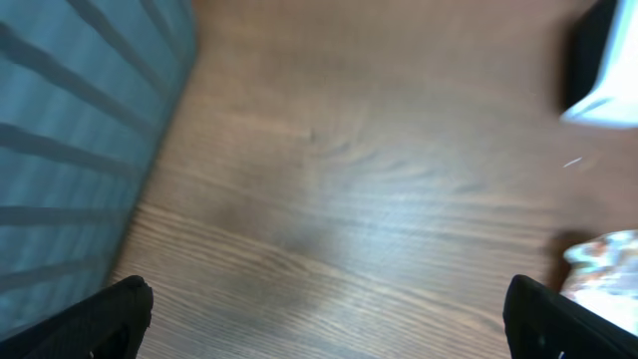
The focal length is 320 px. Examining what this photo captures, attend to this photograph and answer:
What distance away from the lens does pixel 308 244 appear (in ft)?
1.046

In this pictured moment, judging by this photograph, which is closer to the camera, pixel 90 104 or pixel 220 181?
pixel 90 104

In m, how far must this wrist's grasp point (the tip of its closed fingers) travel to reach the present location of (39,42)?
0.166

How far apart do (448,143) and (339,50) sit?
15.3 centimetres

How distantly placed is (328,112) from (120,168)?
0.196 meters

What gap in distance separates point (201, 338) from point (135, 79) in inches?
9.23

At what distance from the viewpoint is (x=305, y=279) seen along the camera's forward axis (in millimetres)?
314

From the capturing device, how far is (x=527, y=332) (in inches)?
3.01

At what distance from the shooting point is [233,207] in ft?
1.054

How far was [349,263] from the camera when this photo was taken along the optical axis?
1.043ft

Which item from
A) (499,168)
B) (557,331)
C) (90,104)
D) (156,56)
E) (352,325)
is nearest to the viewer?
(557,331)

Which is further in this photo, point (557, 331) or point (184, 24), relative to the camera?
point (184, 24)

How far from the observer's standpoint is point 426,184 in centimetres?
33.2

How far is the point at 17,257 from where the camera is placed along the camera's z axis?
171 mm

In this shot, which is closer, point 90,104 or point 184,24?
point 90,104

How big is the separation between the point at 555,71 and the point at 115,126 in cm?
43.5

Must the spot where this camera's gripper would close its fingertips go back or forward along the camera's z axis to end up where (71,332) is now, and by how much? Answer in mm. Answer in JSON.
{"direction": "back", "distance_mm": 27}

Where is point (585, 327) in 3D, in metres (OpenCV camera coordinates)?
(0.049, 0.027, 0.059)

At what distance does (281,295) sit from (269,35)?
27.1 cm

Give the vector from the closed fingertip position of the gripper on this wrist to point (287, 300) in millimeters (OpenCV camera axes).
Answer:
(-30, 82, 216)

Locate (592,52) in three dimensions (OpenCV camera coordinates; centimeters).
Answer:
(26.5, -12.4, 31.2)

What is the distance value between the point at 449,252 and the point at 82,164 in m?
0.315

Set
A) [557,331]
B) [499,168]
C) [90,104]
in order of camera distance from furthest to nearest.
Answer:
[499,168] > [90,104] > [557,331]

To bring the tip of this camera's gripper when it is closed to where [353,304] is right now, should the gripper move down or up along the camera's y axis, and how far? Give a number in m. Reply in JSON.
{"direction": "down", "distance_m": 0.087}

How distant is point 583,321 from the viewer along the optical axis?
6.0 centimetres

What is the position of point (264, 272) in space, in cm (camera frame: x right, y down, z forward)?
(-5.4, 9.0, 31.4)

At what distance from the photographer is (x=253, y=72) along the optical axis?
1.123ft
